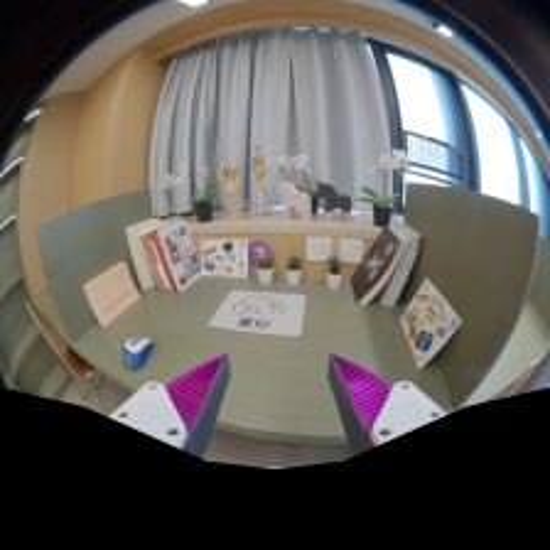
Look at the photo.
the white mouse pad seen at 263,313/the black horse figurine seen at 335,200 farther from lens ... the black horse figurine
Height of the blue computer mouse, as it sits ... 4.0 centimetres
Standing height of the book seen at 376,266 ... 20.1 centimetres
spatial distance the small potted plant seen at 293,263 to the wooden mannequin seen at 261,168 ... 44.3 centimetres
